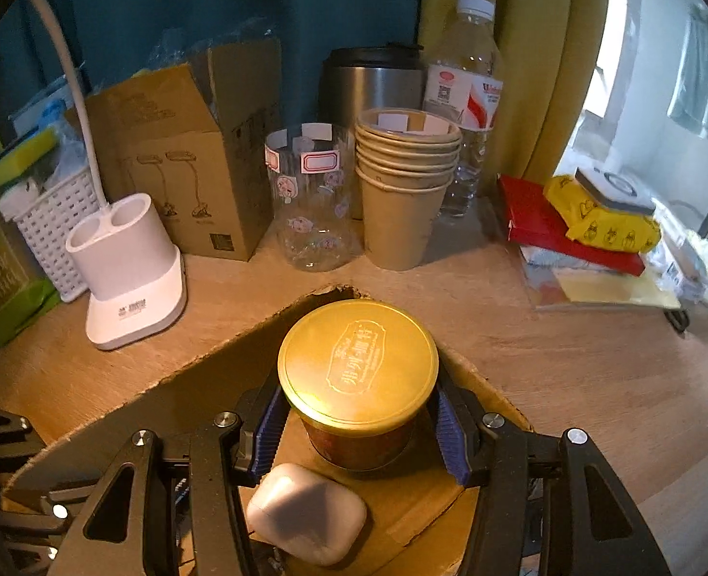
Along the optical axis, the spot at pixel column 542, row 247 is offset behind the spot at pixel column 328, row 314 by 12 cm.
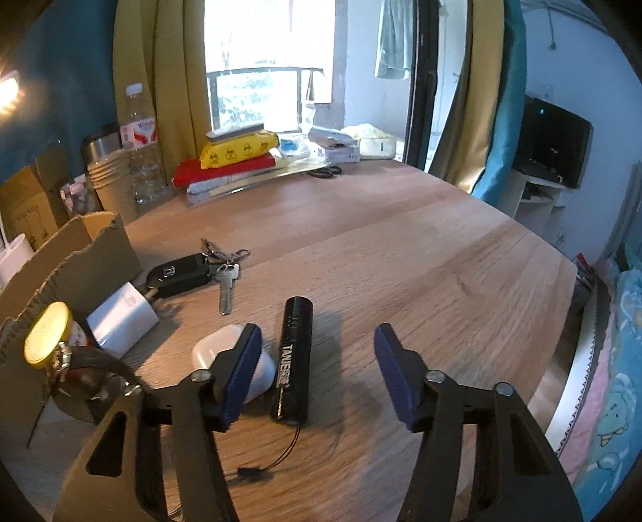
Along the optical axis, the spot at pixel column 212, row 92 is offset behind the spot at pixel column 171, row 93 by 130 cm.
